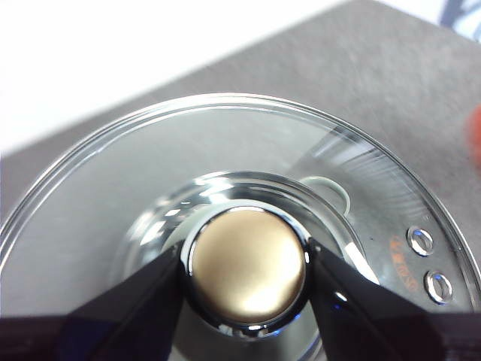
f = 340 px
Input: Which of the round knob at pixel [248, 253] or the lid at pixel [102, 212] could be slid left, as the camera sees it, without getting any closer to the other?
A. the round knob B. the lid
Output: B.
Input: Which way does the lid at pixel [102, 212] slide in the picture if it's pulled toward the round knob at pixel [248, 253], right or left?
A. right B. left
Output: A.
